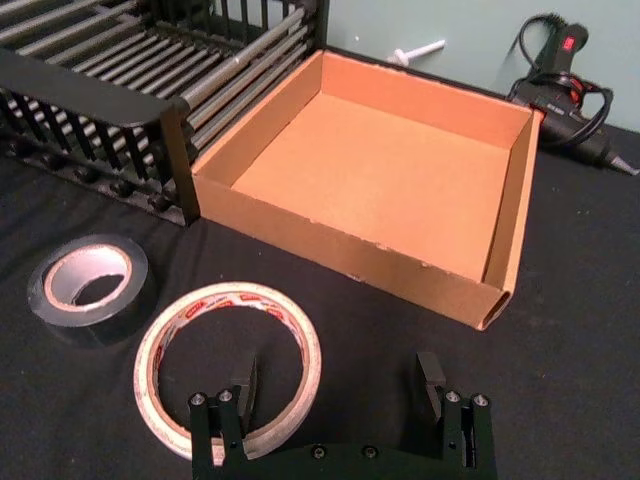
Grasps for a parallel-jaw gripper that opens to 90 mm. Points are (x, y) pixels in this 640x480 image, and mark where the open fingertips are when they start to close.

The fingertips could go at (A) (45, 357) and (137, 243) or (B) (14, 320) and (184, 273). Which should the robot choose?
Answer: B

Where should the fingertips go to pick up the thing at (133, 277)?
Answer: [[29, 318], [172, 279]]

